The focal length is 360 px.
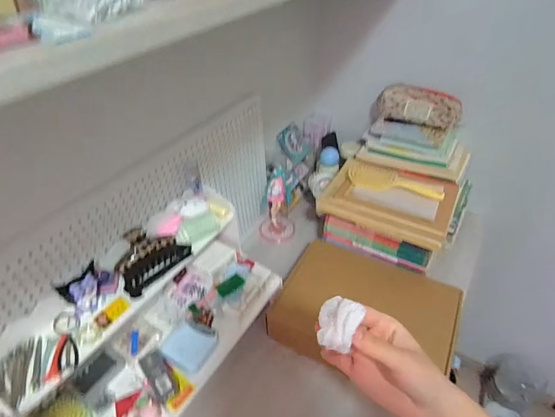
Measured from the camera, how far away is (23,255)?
1.663ft

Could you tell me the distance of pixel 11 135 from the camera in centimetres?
45.1

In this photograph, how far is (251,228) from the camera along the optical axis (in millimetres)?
1030

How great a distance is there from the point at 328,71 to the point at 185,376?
2.780 ft

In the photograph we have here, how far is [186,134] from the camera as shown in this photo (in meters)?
0.697

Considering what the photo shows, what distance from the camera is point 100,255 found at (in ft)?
2.014

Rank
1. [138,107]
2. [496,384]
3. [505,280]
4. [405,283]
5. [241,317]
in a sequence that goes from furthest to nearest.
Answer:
[505,280] → [496,384] → [405,283] → [241,317] → [138,107]

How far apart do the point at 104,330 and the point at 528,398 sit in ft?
4.601

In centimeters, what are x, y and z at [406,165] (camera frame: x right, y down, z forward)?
(33.7, -11.1, 93.3)

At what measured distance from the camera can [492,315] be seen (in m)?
1.633

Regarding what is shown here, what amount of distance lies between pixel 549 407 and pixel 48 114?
5.452ft

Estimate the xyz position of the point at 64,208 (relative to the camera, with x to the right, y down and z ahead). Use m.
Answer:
(-0.321, 0.000, 0.540)

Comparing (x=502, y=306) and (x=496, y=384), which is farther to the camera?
(x=502, y=306)

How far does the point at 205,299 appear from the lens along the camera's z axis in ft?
2.364

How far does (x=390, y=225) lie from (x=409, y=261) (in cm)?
9.6

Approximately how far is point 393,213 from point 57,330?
0.679 meters

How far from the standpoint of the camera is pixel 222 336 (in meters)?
0.683

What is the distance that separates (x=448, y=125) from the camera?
0.923 m

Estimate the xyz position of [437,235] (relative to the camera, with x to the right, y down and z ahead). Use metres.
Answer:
(0.338, 0.057, 0.754)

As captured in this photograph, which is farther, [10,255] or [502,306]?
[502,306]

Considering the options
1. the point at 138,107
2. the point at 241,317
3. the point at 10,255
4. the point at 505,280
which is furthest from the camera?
the point at 505,280

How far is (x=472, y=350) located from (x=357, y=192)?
1338 millimetres

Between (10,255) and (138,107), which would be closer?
(10,255)
